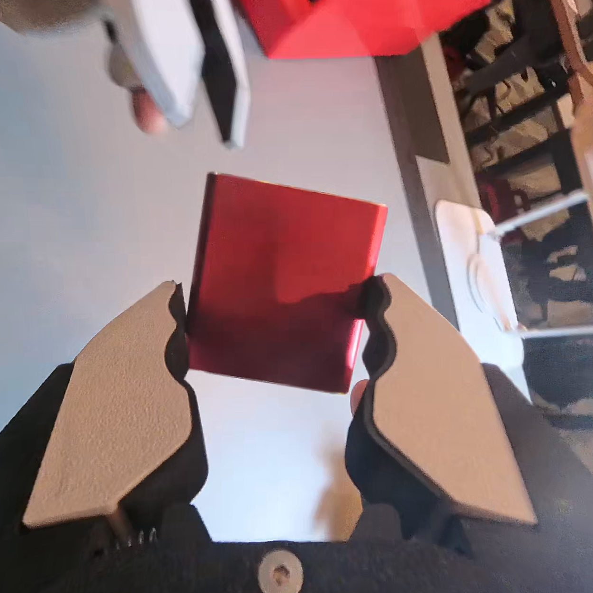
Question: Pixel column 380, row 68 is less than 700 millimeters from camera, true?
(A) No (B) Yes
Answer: (B) Yes

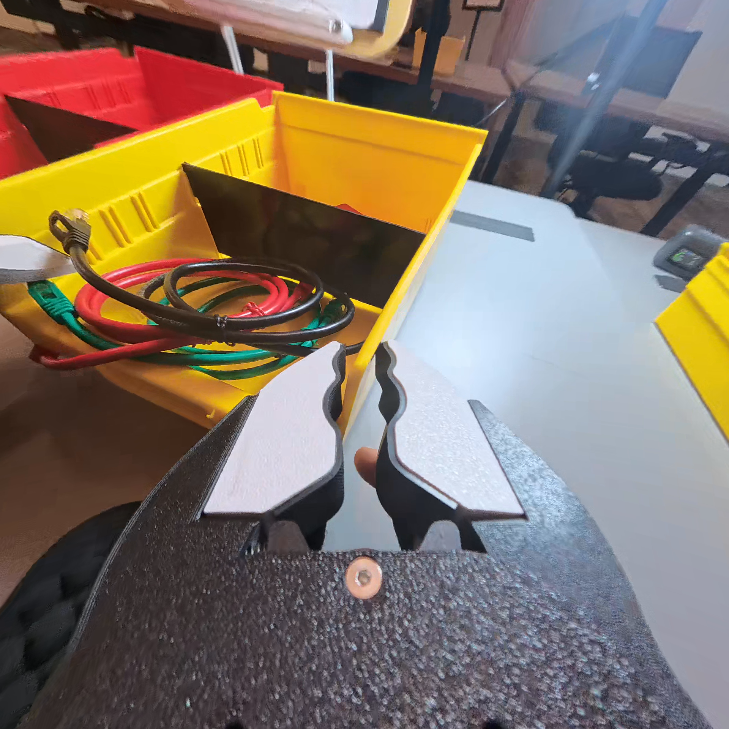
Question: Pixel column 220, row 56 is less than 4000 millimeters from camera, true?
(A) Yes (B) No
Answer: (A) Yes

